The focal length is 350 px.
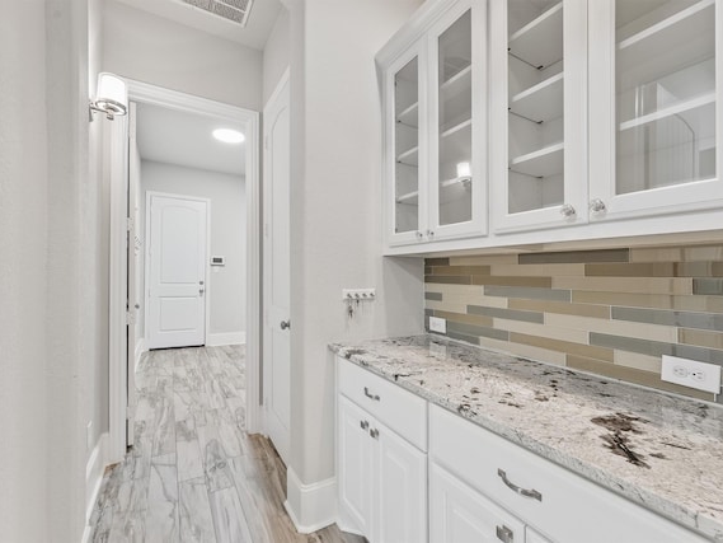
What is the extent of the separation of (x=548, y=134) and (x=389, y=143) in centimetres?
82

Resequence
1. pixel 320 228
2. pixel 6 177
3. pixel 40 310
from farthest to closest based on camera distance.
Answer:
pixel 320 228
pixel 40 310
pixel 6 177

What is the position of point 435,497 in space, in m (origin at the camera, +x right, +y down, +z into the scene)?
(0.23, 0.70, 1.08)

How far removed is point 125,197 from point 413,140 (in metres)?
1.88

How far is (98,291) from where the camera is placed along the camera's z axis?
2053mm

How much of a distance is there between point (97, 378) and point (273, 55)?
2406 millimetres

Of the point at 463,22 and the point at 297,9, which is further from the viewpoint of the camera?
the point at 297,9

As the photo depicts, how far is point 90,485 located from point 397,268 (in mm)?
1975

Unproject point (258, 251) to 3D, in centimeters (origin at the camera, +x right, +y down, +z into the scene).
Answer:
(-78, -15, 257)

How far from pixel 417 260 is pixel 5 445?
1.73 metres

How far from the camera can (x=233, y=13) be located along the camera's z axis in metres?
2.26

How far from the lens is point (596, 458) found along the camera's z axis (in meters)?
0.71

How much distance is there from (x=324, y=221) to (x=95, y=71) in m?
1.60

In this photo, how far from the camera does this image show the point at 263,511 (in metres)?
1.74

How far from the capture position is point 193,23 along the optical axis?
2349 mm

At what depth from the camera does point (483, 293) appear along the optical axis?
168cm

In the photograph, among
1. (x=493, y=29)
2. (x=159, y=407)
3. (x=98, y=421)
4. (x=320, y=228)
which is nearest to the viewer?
(x=493, y=29)

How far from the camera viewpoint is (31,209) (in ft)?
3.12

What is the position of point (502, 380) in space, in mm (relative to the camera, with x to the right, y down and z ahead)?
(478, 373, 1200)

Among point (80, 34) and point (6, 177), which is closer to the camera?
point (6, 177)

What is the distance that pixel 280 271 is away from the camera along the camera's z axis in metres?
2.28

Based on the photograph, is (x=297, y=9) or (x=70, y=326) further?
(x=297, y=9)

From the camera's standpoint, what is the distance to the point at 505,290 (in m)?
1.59
